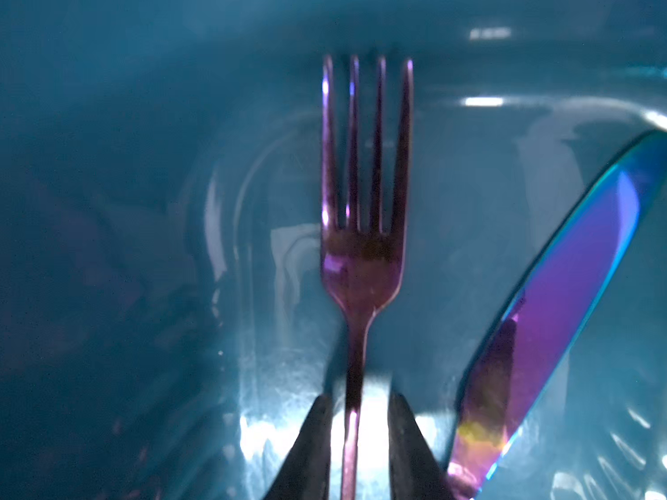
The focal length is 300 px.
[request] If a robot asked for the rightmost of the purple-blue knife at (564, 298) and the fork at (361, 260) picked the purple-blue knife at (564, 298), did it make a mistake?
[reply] no
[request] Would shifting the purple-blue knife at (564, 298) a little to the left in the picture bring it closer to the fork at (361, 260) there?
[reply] yes
